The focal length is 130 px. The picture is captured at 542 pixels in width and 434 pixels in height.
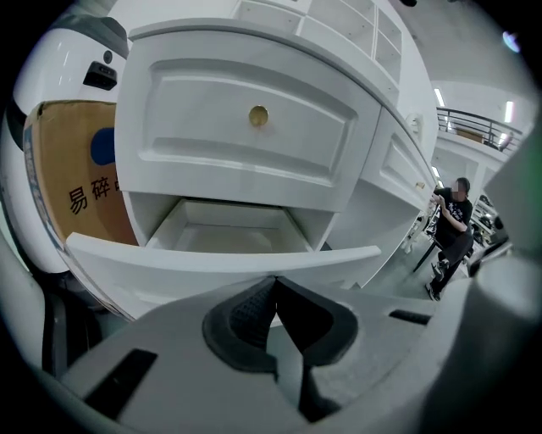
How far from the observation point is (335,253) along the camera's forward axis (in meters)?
0.131

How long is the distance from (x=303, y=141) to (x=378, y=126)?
15.5 centimetres

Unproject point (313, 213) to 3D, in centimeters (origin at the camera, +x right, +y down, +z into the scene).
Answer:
(10.0, -0.4, 30.5)

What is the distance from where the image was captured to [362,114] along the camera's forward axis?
14.3cm

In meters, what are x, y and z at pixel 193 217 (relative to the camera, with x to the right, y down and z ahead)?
(-0.241, 0.009, 0.351)

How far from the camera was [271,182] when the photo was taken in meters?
0.170

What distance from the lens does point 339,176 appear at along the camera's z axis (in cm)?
19.1

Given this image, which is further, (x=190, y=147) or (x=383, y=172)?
(x=383, y=172)

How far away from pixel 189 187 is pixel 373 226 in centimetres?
89.9

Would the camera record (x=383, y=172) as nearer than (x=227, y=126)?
No

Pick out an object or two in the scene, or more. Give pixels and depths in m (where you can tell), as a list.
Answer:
- person (453, 229)
- brass knob (258, 115): 0.106 m

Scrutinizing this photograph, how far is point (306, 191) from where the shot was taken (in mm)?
191

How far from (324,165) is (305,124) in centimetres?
6.6

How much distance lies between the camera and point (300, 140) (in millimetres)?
150

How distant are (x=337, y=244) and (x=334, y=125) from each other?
3.189ft

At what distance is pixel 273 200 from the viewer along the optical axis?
0.605 feet

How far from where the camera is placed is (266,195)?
0.584 ft

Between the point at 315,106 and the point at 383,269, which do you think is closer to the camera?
the point at 315,106
